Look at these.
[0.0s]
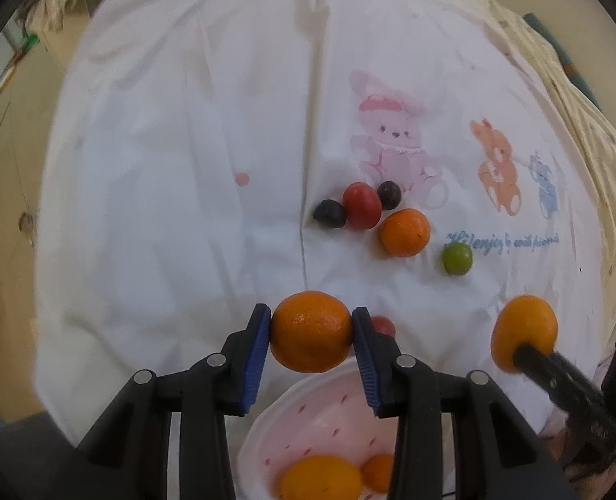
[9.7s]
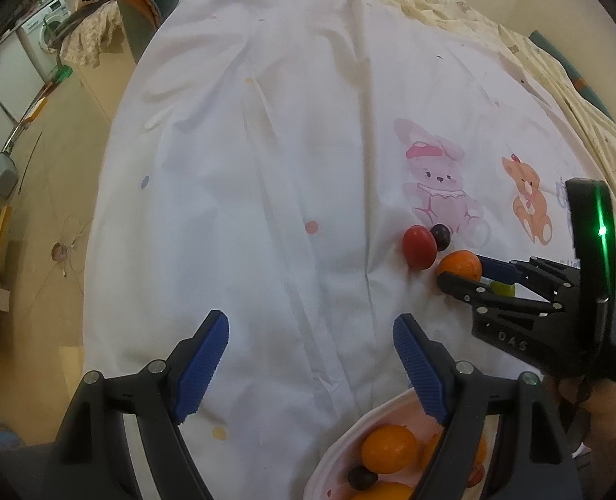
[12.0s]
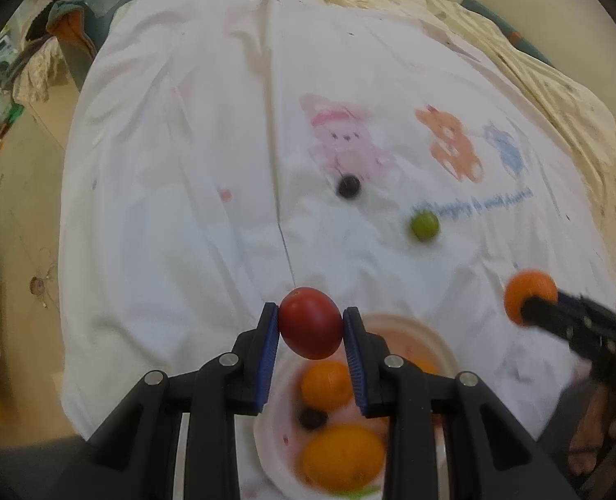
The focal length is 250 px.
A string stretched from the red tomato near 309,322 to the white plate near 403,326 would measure 13.4 cm.
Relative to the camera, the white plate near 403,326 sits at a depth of 20.8 cm.
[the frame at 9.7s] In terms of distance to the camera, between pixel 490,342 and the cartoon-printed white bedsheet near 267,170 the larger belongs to the cartoon-printed white bedsheet near 267,170.
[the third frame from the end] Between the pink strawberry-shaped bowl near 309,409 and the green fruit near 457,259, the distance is 18.4 cm.
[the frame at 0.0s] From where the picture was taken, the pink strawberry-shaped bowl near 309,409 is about 17.1 cm away.
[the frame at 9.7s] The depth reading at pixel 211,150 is 19.1 cm.
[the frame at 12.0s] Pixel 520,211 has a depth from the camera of 29.3 cm.
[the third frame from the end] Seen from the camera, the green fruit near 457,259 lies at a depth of 20.7 cm.
